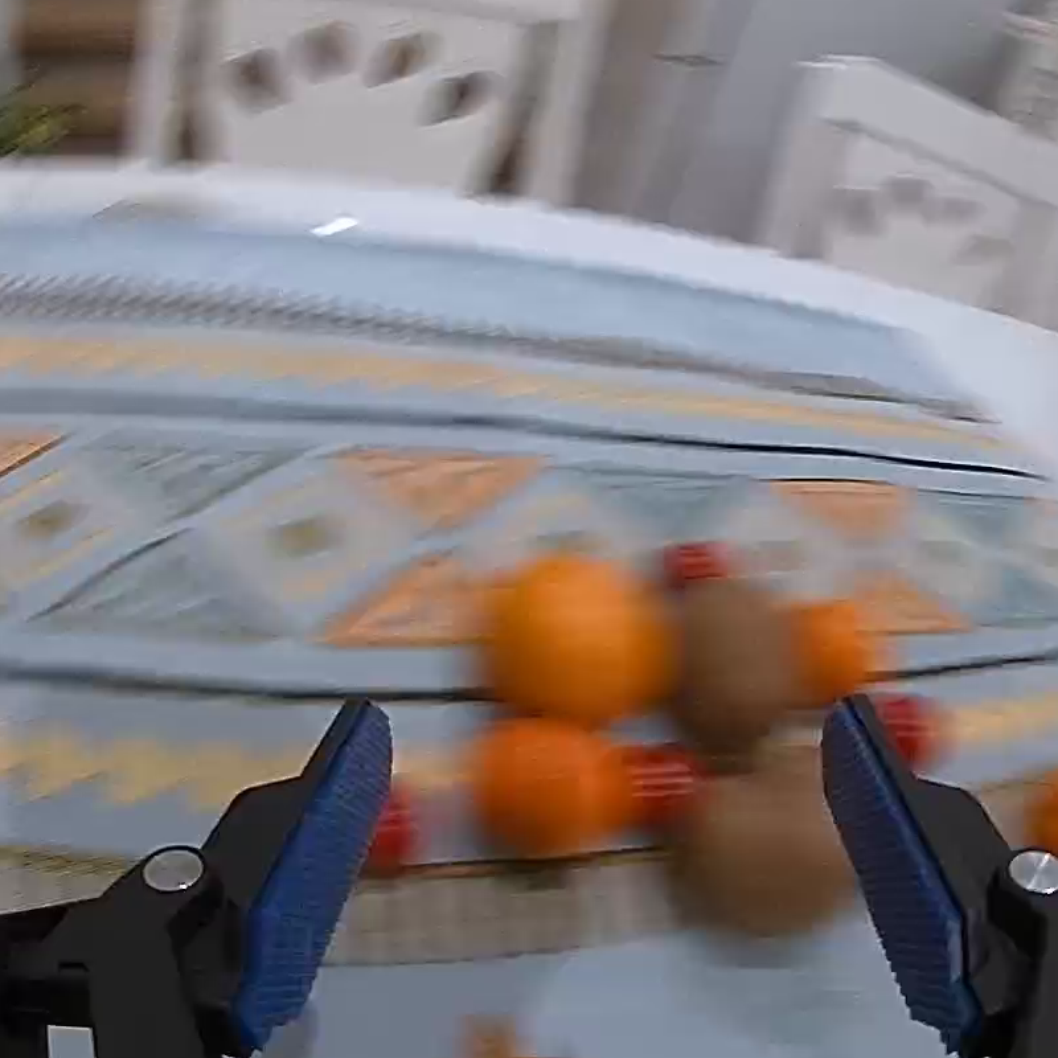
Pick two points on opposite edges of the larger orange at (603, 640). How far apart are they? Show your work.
Physical size: about 5.9 cm
Edges: (484, 640), (669, 640)
Size in pixels = 669 - 484 = 185 px
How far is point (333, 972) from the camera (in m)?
0.187
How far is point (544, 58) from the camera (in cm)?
62.4
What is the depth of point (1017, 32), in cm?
81.8
